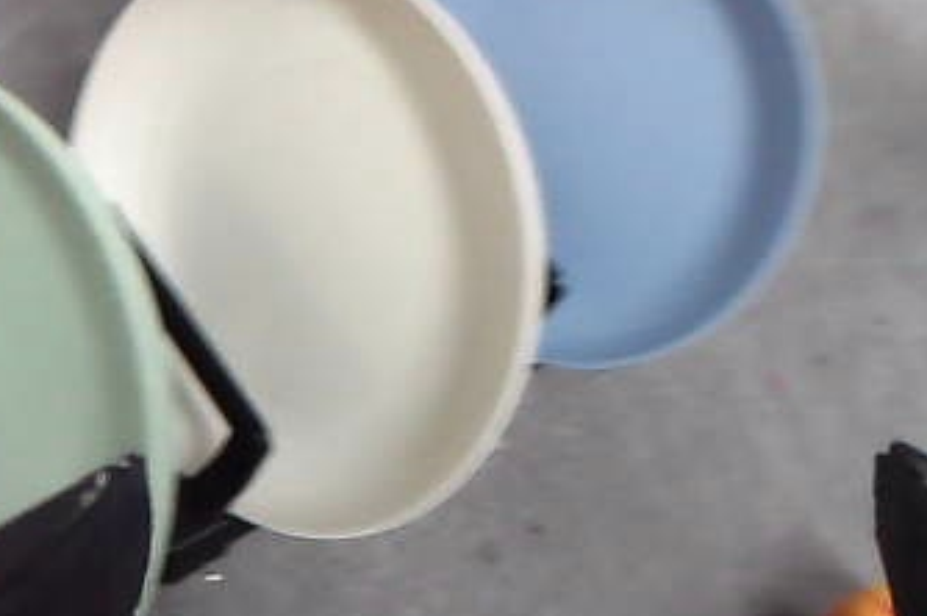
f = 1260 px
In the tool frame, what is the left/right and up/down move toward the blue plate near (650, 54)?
2.2 inches to the right and 1.6 inches down
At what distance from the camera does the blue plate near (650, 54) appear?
About 20.6 inches
